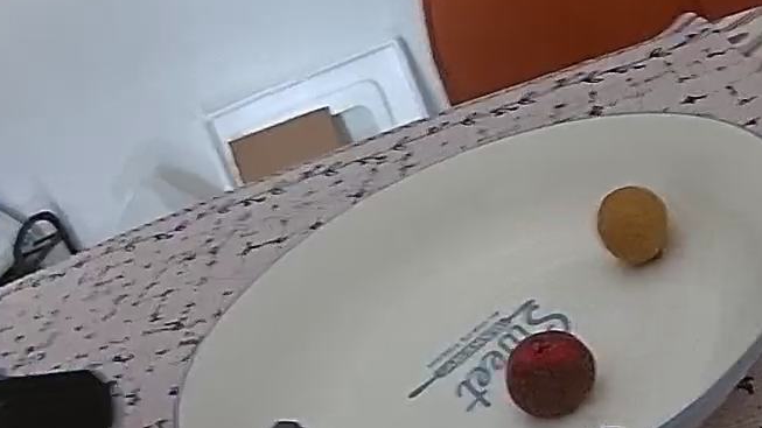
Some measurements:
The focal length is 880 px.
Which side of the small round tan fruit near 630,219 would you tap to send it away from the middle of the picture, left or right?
left
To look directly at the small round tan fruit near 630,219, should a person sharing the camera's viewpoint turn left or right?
right
